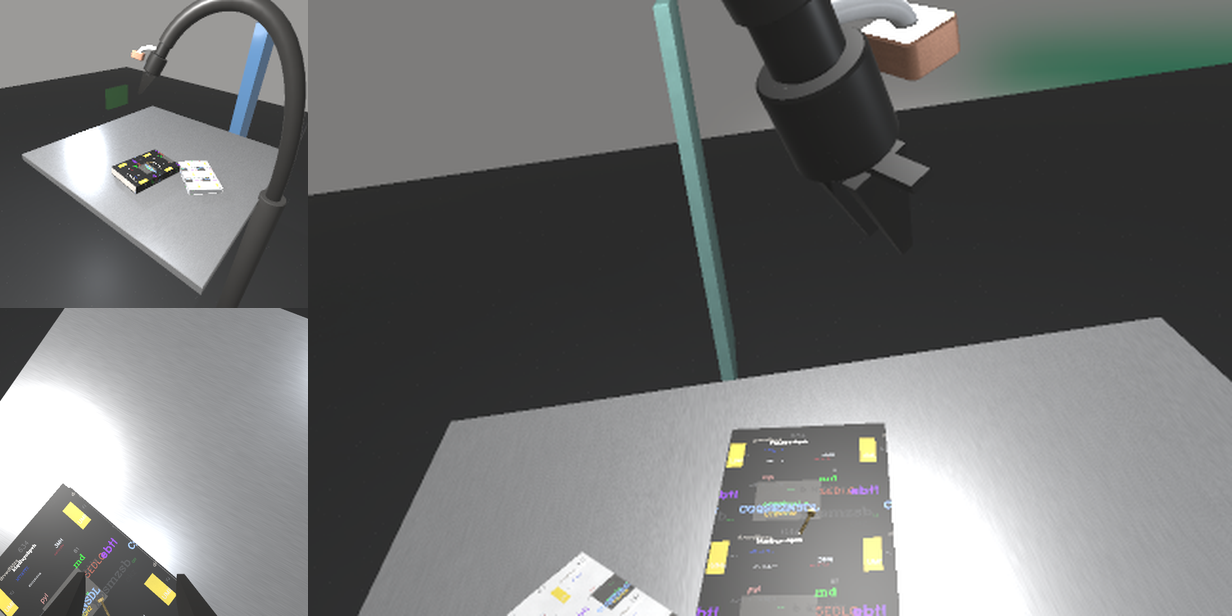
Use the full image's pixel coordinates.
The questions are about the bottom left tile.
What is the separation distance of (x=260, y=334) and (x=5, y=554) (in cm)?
44.7

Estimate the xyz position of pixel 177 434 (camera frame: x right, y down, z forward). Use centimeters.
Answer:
(3.1, -3.8, 42.5)

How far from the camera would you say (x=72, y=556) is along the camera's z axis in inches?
14.17

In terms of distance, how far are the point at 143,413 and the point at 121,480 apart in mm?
99

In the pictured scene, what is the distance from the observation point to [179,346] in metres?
0.456

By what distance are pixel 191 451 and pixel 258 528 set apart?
0.410 ft

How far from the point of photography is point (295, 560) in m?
0.385

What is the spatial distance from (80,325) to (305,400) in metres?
0.340

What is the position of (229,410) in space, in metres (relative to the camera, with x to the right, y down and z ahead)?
(0.100, -0.070, 0.431)

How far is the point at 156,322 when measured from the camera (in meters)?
0.467

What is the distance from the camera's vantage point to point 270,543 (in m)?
0.390

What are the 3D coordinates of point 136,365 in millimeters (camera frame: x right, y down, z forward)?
(-25, -140, 451)

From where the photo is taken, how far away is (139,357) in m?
0.454

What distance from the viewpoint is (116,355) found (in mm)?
456

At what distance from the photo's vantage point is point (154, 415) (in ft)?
1.418

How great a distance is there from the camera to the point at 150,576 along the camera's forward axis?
353 millimetres
